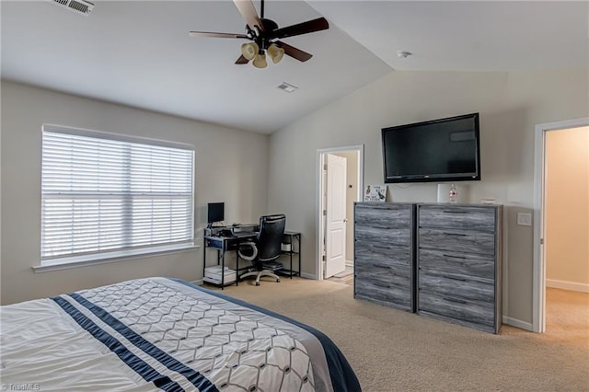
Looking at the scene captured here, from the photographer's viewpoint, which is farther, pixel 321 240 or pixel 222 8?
pixel 321 240

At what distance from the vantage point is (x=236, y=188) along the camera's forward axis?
5.42 meters

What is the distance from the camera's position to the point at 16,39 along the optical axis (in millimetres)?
2605

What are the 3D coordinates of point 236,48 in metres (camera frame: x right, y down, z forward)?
(-0.59, -1.50, 3.22)

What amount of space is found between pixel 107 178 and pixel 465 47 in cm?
421

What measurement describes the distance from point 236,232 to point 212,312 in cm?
330

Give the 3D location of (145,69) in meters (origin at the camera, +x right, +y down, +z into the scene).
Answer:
(-1.55, -1.32, 3.32)

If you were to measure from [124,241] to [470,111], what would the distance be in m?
4.59

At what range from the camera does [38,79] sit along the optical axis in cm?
320

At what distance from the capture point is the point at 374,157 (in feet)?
15.0

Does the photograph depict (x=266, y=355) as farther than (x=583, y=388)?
No

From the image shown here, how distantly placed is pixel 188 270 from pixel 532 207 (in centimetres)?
443

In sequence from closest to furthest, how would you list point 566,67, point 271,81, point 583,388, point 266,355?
1. point 266,355
2. point 583,388
3. point 566,67
4. point 271,81

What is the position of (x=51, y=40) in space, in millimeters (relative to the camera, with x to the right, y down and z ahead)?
(-2046, -1316, 2680)

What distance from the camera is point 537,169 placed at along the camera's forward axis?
3.27m

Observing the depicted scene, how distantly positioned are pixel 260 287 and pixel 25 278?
2.76 meters

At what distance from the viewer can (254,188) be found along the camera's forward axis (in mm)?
5750

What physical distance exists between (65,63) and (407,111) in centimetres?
389

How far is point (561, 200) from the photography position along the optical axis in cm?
473

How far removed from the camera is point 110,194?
13.0 ft

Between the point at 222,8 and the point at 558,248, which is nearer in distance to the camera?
the point at 222,8

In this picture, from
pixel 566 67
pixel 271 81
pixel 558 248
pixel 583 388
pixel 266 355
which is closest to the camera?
pixel 266 355

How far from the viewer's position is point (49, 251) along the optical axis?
3502 mm
